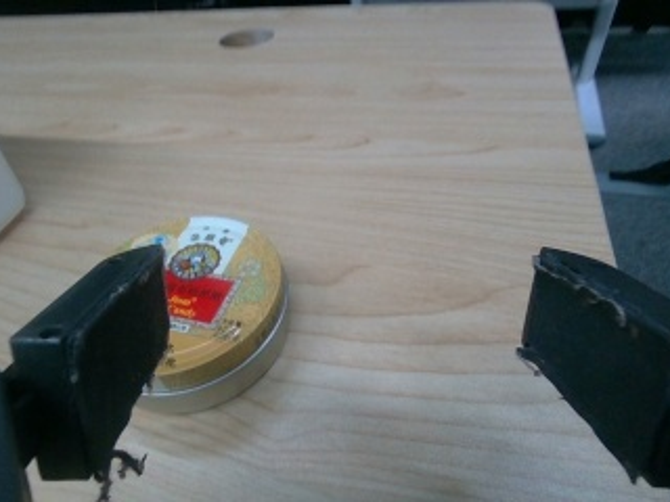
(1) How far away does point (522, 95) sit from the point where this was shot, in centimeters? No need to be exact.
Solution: Point (522, 95) sits about 28 centimeters away.
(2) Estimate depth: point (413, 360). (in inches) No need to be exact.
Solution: That's 6 inches.
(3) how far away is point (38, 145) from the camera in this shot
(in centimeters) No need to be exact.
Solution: It's 28 centimeters away.
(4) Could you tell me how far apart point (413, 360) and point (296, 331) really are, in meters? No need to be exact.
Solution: They're about 0.04 meters apart.
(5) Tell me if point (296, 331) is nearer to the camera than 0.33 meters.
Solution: Yes
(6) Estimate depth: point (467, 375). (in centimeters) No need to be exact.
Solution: The depth is 15 centimeters.
